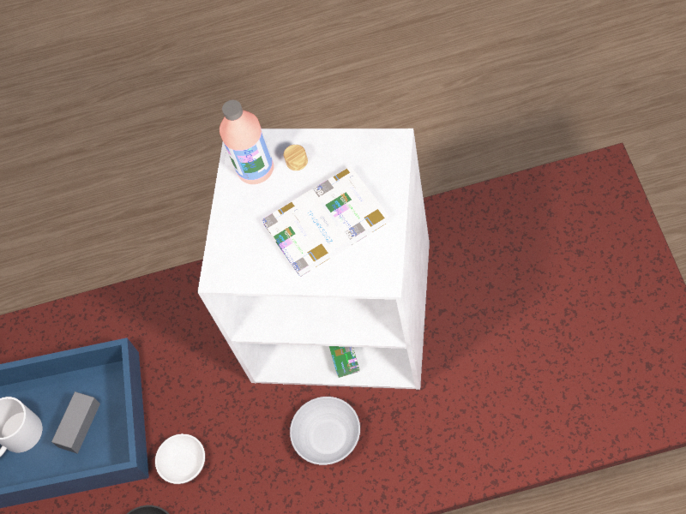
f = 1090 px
### What's the z-distance of the bottle at x=245, y=144 from the camera, in m?
1.71

### What's the z-distance of point x=57, y=338 from the camera, in m?
2.20

### What's the z-distance of the cylinder at x=295, y=157 from the camera, in m?
1.80

### What's the z-distance of the bowl at x=325, y=430 from the camera, in m?
2.03

### What's the z-distance of point x=429, y=224 from the camera, in m?
2.21

### What's the z-distance of point x=309, y=360 from the camera, in m?
2.10

